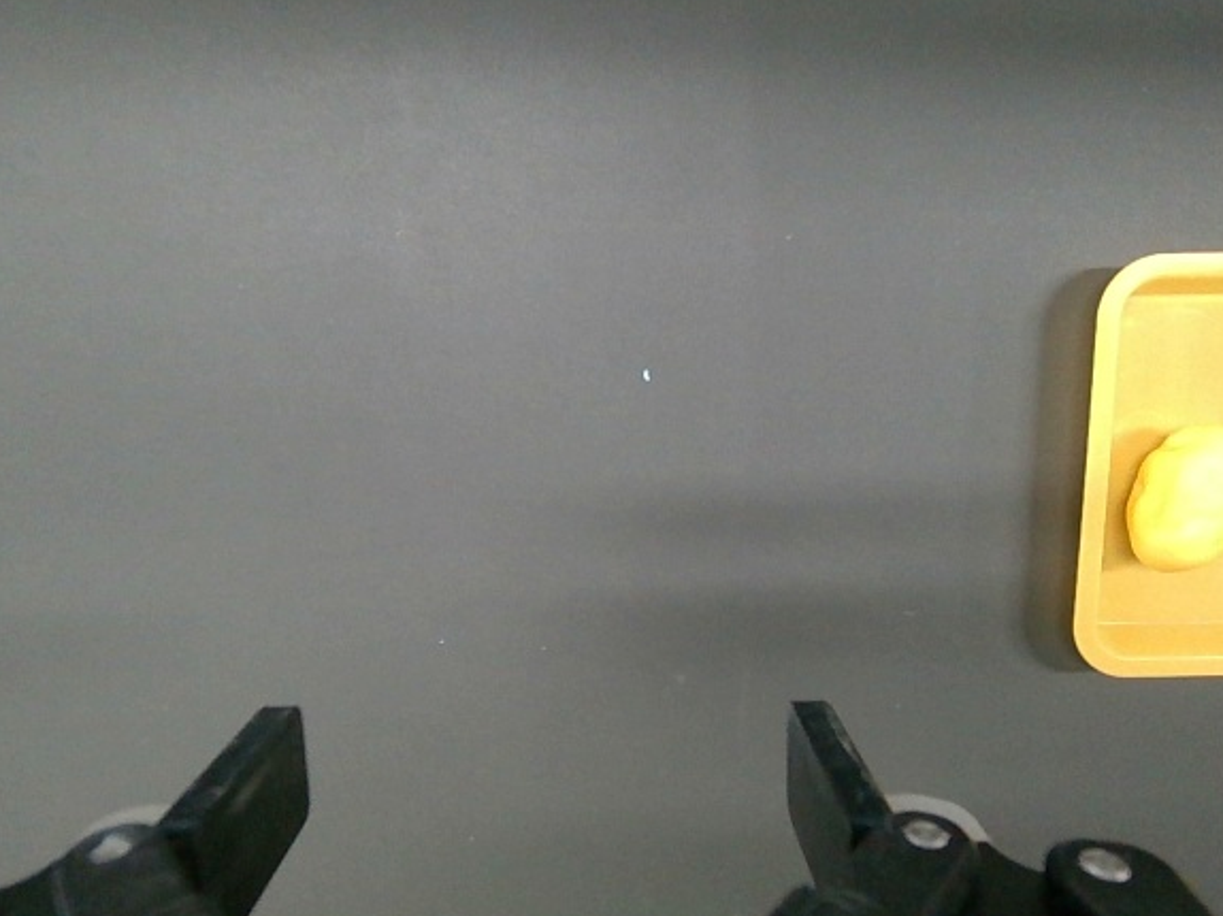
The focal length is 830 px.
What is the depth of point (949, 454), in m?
0.522
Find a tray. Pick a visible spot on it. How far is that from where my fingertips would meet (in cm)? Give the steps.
Where the fingertips would meet: at (549, 758), depth ≈ 16.4 cm
Tray: at (1183, 356), depth ≈ 50.9 cm
Forward = object depth − fingertip depth = 50.9 − 16.4 = 34.5 cm
Right of the fingertips ≈ 37.3 cm
Down from the fingertips ≈ -11.8 cm
Straight-line distance = √(forward² + right² + down²) = √(34.5² + 37.3² + (-11.8)²) = 52.2 cm
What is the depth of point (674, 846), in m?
0.562
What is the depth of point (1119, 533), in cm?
52.5
